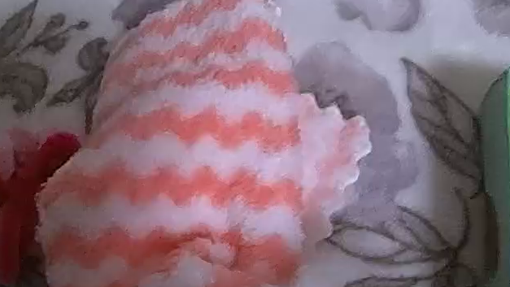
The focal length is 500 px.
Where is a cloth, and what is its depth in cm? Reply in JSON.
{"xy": [193, 195], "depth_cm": 14.2}
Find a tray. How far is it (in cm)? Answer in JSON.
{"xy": [502, 187], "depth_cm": 14.5}
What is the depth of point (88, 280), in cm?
12.9
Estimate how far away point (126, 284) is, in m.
0.13
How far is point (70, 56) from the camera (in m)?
0.20
